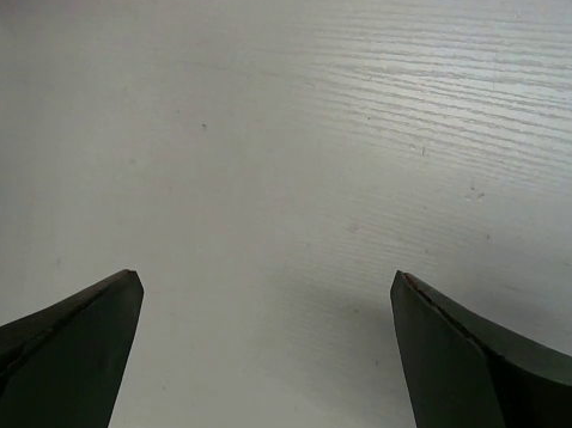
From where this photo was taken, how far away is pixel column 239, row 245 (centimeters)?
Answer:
32.8 centimeters
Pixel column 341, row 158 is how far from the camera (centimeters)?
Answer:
29.4 centimeters
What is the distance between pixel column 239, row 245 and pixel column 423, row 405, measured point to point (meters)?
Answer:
0.223 meters
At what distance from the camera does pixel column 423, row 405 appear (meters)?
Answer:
0.118 meters
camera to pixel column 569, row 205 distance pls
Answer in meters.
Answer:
0.245 meters
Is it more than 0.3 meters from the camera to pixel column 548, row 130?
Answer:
No
